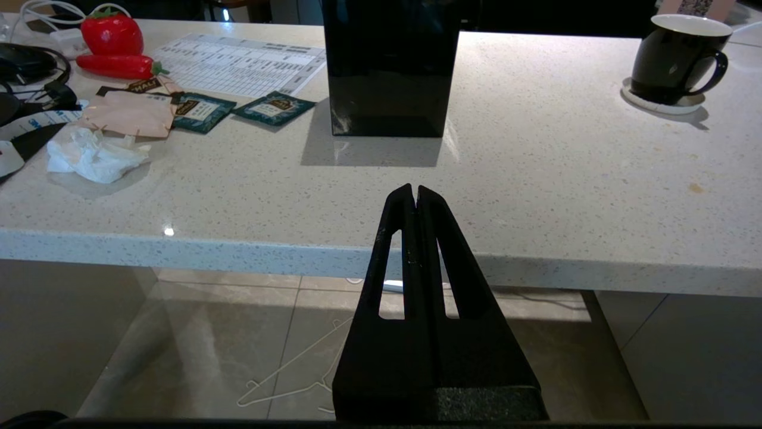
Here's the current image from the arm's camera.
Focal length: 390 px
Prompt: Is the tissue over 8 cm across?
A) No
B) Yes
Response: A) No

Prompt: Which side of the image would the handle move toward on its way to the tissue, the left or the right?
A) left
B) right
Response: A) left

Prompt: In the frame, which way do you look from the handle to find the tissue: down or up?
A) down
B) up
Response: A) down

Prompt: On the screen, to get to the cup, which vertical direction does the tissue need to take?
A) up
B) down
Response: A) up

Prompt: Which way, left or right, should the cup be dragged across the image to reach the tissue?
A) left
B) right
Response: A) left

